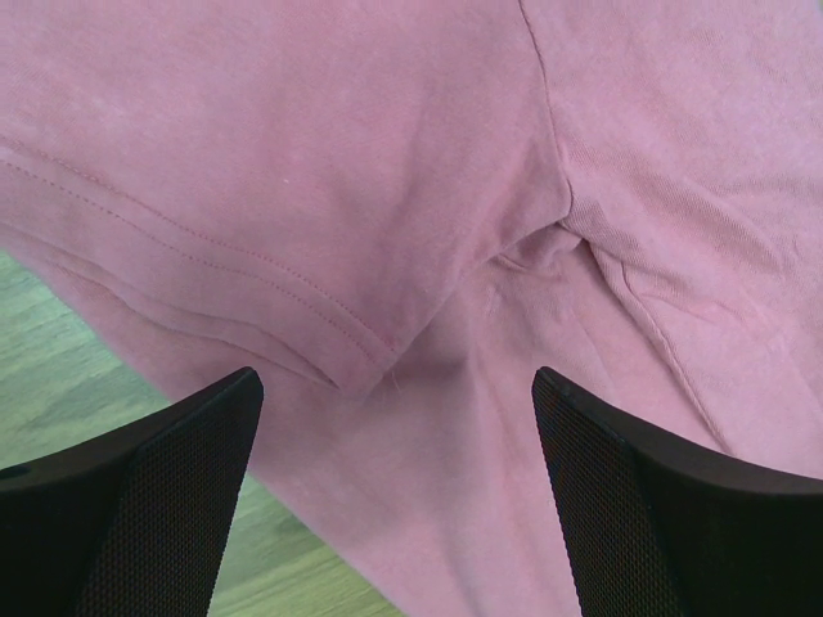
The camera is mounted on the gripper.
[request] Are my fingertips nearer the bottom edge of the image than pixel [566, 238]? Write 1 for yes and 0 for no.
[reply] 1
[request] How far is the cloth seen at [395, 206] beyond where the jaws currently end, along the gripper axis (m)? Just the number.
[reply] 0.048
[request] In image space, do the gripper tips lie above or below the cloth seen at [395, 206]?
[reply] below
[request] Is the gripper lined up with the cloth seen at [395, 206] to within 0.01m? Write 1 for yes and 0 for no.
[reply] 0
